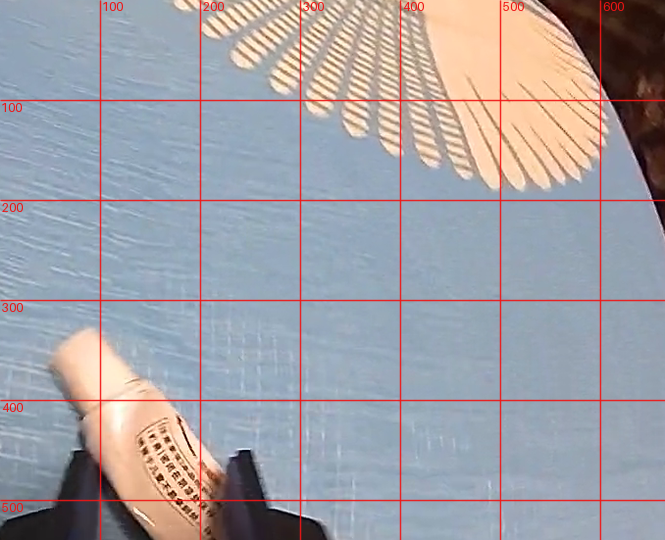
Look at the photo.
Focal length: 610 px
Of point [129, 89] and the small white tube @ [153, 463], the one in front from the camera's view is the small white tube @ [153, 463].
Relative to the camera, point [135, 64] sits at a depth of 177 mm.
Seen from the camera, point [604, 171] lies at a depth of 271 mm.
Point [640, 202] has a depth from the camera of 272 mm.
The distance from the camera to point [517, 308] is 194 mm.
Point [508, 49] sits 287 mm from the camera.
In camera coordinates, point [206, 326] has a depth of 142 mm.
